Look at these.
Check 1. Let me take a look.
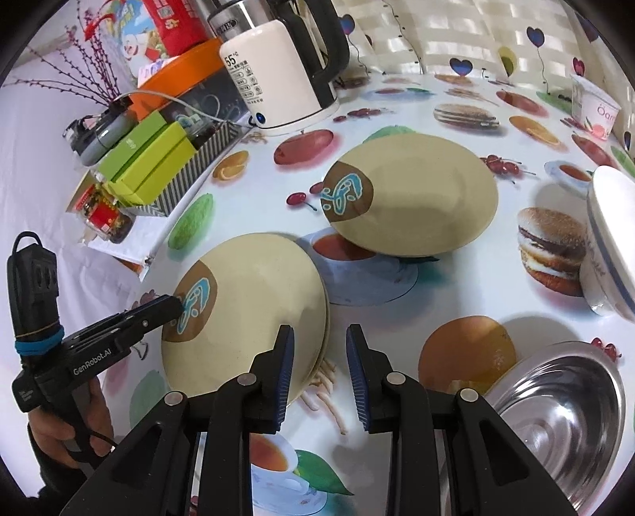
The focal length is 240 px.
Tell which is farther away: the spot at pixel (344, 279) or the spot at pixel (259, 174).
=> The spot at pixel (259, 174), by depth.
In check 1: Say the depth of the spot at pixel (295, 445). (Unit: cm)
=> Close to 12.7cm.
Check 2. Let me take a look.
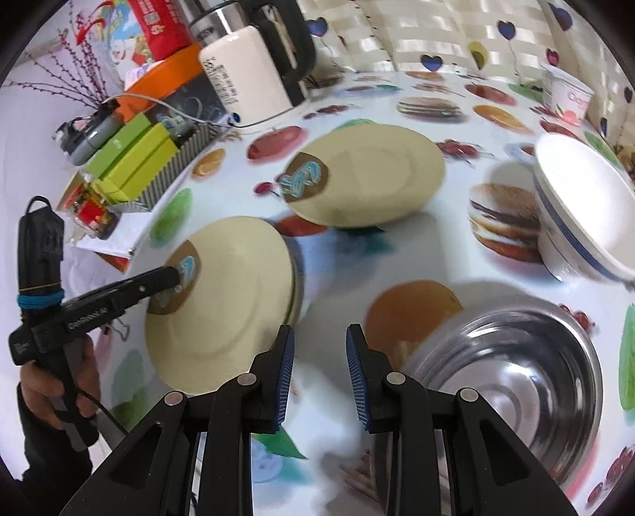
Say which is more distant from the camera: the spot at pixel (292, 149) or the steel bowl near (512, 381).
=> The farther one is the spot at pixel (292, 149).
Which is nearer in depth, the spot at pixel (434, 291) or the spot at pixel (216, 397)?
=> Pretty sure it's the spot at pixel (216, 397).
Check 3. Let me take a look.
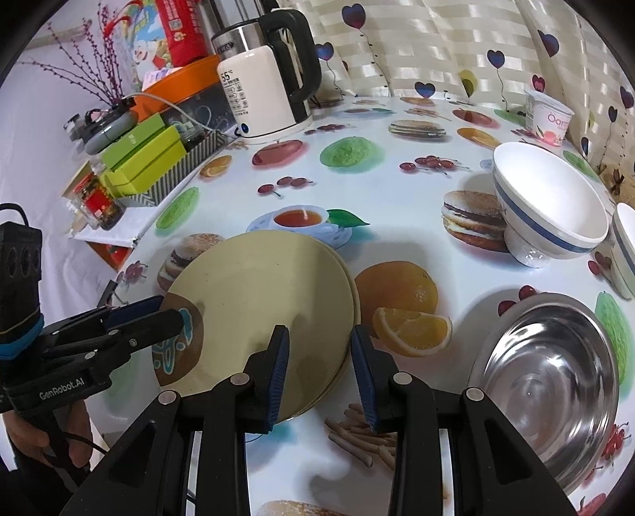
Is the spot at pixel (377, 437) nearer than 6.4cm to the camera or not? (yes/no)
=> no
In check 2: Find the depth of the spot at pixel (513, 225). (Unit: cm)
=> 14.5cm or so.
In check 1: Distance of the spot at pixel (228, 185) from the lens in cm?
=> Roughly 30.4cm from the viewpoint.
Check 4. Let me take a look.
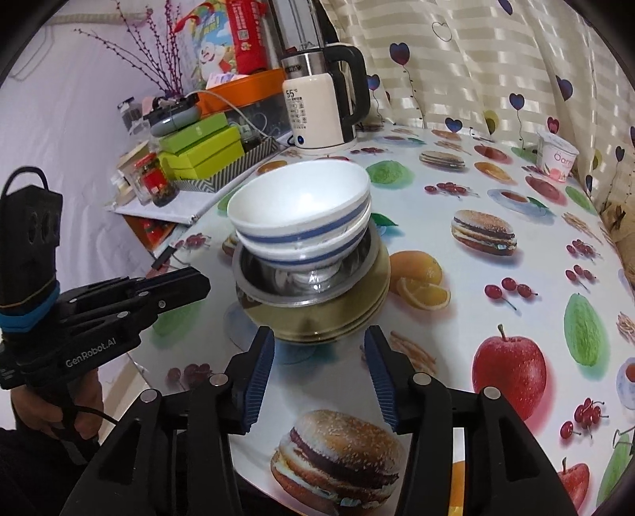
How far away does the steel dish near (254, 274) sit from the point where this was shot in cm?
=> The depth is 21.3cm.
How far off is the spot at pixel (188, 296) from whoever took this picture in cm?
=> It's 14.4cm away.
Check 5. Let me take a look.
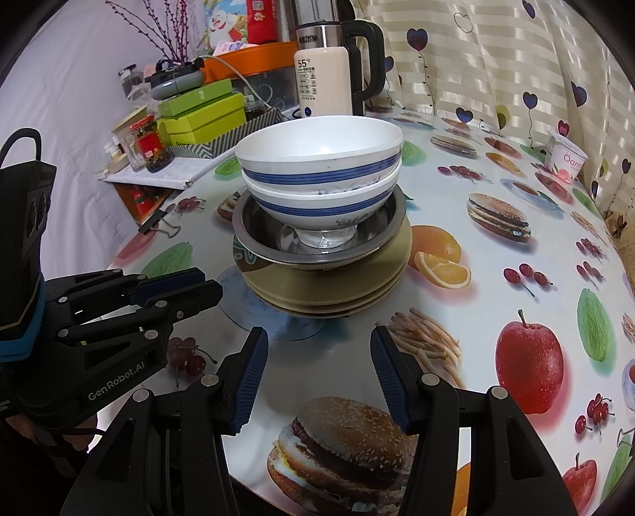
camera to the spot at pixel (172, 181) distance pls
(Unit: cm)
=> The camera is 39.6cm from the spot at pixel (172, 181).
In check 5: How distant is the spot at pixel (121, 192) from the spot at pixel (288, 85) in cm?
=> About 79.6cm apart.
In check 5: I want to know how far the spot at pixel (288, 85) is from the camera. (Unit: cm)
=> Around 56.1cm.
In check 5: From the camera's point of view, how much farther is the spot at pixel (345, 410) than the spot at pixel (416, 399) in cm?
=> That's about 6.9cm.
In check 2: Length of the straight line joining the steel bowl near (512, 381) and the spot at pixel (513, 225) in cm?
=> Just about 12.0cm.
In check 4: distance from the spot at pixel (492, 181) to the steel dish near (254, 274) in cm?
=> Roughly 41.2cm in a straight line.
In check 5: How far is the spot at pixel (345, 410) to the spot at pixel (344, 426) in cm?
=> About 1.1cm, straight-line.
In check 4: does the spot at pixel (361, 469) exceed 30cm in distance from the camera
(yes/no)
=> no
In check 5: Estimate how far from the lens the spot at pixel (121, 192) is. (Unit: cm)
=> It's about 74.4cm away.
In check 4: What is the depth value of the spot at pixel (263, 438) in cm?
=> Depth: 15.8cm.
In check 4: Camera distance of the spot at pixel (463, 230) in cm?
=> It's about 26.4cm away.
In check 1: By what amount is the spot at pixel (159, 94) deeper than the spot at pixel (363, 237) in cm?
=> The gap is 14.2cm.
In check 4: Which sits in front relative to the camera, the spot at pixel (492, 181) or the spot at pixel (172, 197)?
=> The nearer one is the spot at pixel (492, 181).
